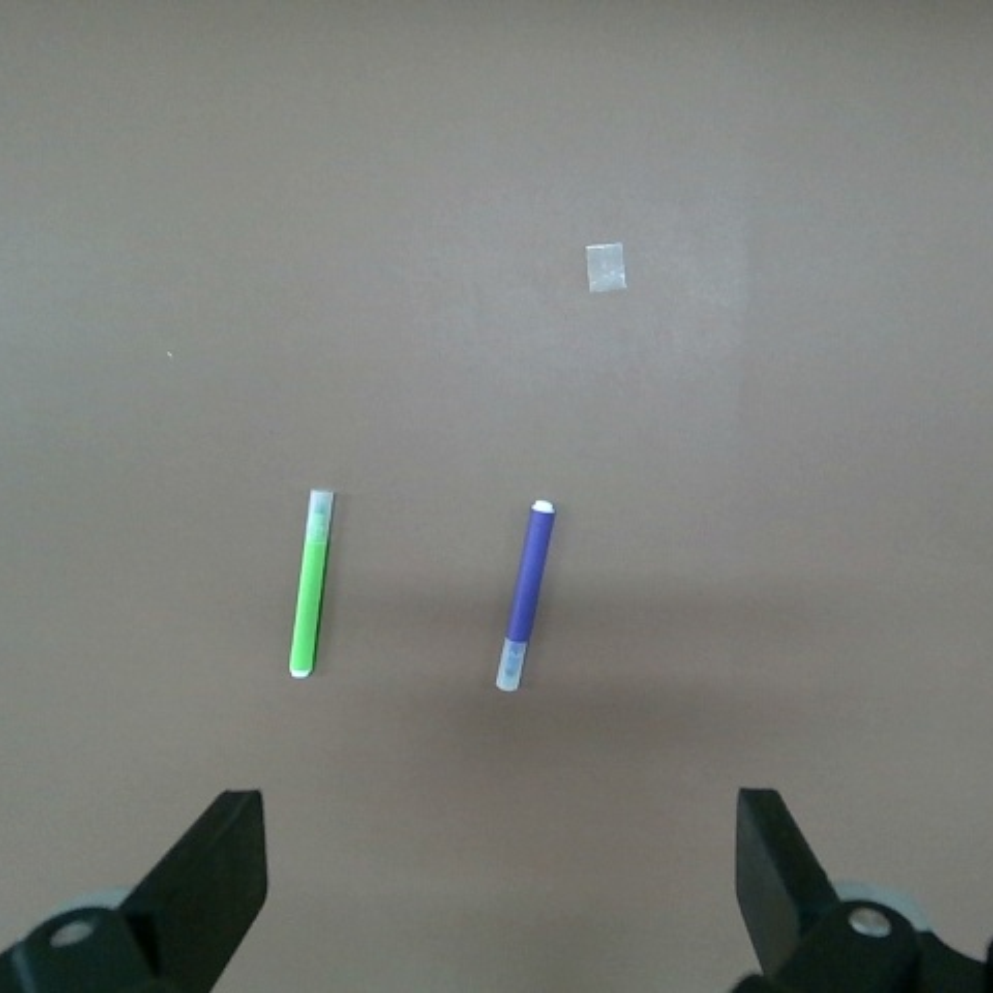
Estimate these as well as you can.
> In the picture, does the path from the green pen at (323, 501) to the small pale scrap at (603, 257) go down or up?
Up.
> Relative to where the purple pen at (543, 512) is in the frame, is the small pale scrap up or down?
Up.
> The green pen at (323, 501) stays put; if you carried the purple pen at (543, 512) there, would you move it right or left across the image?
Left.
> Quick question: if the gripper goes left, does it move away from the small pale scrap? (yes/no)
Yes.
